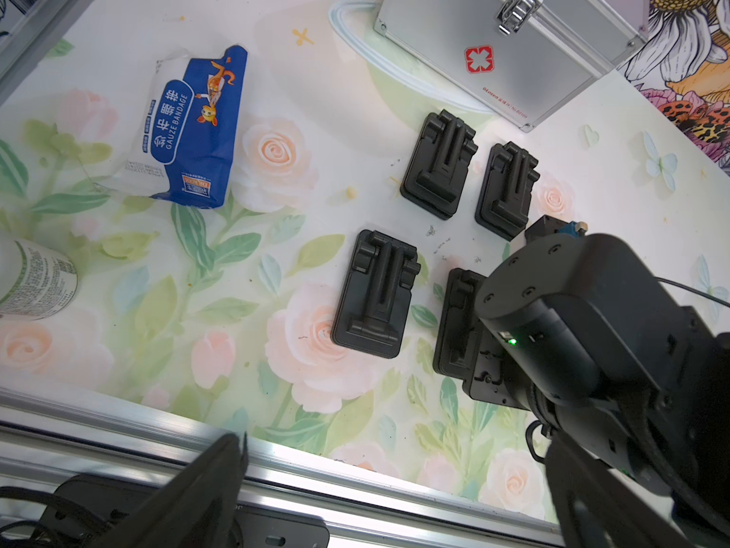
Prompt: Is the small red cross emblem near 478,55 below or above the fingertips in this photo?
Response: The small red cross emblem near 478,55 appears above the fingertips in the photo.

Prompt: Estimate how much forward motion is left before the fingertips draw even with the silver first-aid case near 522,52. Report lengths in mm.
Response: The silver first-aid case near 522,52 is 368 millimetres ahead.

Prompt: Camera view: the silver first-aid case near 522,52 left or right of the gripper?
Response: Right, judging by the image.

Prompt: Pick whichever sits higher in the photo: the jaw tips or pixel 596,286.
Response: Pixel 596,286 is higher in the photo.

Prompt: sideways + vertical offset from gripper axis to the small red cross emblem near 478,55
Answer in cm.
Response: It's 9.7 centimetres to the right and 13.4 centimetres up in the gripper's frame.

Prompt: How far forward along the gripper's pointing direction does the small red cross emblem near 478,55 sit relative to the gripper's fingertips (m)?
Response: 0.386 metres or so.

